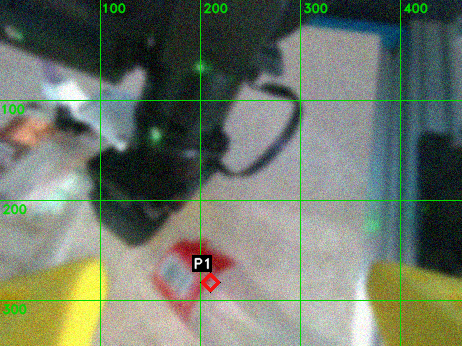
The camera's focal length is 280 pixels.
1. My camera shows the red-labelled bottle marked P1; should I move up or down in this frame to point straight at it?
For pointing at the red-labelled bottle marked P1, the required shift in the wrist image is down.
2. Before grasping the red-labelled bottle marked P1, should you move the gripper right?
nope
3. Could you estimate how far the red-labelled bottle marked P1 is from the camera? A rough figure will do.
From the lens, the red-labelled bottle marked P1 is about 205 mm away.
